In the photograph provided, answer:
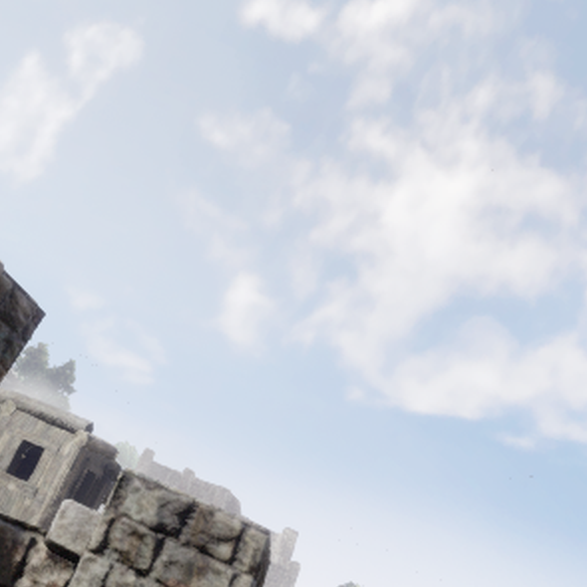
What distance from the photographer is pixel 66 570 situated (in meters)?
4.90

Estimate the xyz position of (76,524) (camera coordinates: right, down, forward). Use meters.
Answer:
(-1.83, 1.95, 5.04)

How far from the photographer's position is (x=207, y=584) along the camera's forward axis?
4.54 meters

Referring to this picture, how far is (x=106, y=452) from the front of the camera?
54.8 feet

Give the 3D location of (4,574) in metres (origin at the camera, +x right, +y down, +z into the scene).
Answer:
(-2.40, 2.34, 4.86)

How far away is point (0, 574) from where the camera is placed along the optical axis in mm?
4859

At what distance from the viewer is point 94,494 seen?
16622 millimetres

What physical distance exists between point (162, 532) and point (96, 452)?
12.5 meters

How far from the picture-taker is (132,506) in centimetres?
482

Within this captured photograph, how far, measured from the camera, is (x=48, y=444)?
15132 millimetres

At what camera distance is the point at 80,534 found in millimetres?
5001

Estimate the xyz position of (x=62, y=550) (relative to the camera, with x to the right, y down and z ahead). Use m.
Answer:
(-1.92, 2.14, 4.93)

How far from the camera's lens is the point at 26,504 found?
47.2ft
